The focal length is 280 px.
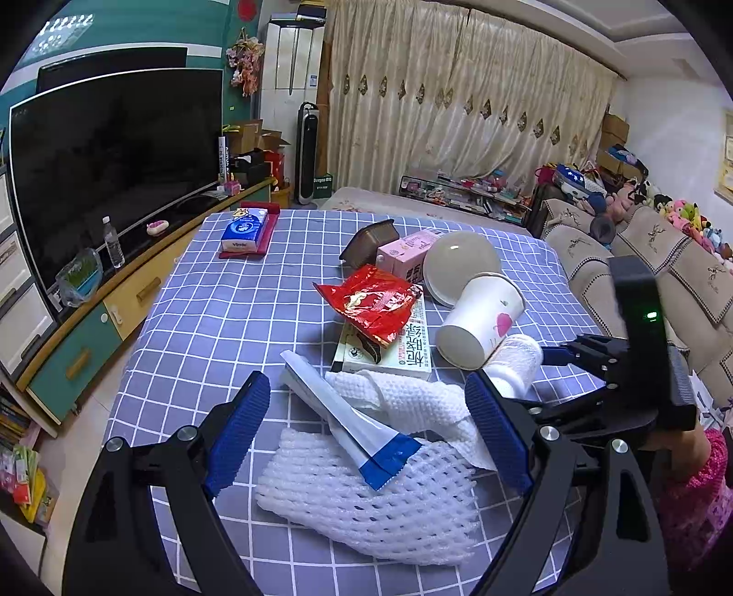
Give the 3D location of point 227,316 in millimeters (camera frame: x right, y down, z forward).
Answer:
(-142, 14, 269)

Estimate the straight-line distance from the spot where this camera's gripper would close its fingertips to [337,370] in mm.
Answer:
91

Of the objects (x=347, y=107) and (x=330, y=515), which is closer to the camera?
(x=330, y=515)

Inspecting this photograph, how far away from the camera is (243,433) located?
3.20 inches

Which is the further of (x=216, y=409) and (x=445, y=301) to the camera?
(x=445, y=301)

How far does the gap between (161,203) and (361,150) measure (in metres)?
1.946

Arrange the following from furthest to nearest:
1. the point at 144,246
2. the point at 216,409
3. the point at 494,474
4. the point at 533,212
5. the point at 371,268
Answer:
the point at 533,212
the point at 144,246
the point at 371,268
the point at 494,474
the point at 216,409

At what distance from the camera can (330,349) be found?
0.254 m

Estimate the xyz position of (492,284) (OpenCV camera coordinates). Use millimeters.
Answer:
(125, -17, 256)

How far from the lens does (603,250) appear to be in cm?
139.2

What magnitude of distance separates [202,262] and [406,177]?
249.8cm

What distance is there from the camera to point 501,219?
223.4 cm

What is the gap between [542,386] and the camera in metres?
0.241

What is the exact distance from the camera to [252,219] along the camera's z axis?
1.212 ft

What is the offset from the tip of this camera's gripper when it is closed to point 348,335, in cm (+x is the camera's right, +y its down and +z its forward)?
(-1.2, -0.8, 10.0)

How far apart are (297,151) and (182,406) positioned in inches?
92.57

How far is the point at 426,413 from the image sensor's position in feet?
0.612

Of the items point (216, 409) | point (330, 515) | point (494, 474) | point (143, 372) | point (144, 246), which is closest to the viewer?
point (216, 409)

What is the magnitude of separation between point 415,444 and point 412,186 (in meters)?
2.607

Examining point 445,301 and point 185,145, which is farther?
point 185,145

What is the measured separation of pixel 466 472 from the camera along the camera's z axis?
161mm

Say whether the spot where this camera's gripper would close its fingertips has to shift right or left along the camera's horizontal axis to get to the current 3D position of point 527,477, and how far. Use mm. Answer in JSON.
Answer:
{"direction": "right", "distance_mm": 44}

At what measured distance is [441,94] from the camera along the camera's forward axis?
2.041m

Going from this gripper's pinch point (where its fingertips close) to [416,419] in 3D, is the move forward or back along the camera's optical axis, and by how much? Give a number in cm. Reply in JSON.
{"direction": "forward", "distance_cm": 5.7}

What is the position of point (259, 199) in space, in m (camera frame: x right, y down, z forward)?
(-0.740, -0.737, 1.819)

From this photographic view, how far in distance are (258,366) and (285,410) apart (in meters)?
0.050

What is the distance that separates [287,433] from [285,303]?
158mm
